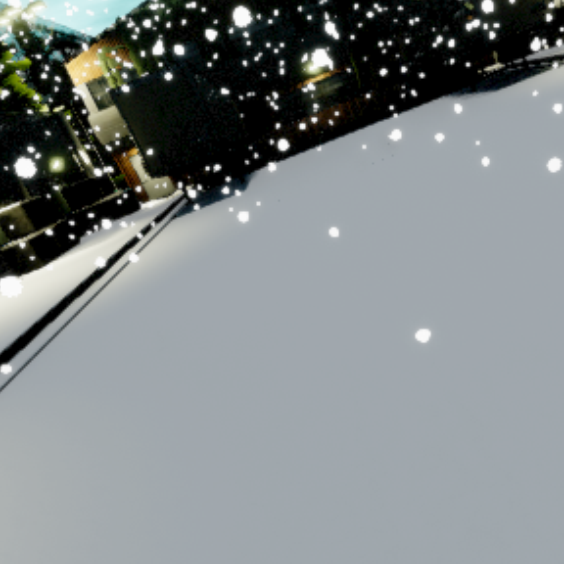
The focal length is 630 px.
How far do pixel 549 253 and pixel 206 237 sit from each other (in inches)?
428

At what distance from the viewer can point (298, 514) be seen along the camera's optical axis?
3421 millimetres

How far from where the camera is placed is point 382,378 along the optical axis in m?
4.59

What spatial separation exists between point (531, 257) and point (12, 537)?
485cm

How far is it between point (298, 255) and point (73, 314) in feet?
16.2

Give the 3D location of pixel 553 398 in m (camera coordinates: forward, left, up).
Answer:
(3.37, -1.57, -0.66)

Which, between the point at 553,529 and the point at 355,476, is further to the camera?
the point at 355,476

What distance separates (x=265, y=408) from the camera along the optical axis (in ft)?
16.3

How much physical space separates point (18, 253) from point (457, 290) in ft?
60.7

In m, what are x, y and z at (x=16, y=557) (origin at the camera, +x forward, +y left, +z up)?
(4.39, 1.77, -1.88)

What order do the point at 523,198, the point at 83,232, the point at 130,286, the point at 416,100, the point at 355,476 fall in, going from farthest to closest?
the point at 416,100, the point at 83,232, the point at 130,286, the point at 523,198, the point at 355,476

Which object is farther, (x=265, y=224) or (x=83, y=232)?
(x=83, y=232)

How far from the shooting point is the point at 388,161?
1584 centimetres

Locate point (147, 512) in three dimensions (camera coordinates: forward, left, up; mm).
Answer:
(4211, 876, -1542)

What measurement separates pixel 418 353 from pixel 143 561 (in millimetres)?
2411

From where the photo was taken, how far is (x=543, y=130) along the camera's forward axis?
38.0 ft

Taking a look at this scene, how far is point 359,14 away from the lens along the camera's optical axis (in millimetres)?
35776

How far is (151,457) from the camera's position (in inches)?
198

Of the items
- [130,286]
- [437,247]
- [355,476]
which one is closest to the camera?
[355,476]

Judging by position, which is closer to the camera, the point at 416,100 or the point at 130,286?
the point at 130,286

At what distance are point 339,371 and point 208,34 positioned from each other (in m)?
5.06

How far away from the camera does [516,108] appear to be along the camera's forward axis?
15.9 meters

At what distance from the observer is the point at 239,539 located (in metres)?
3.44
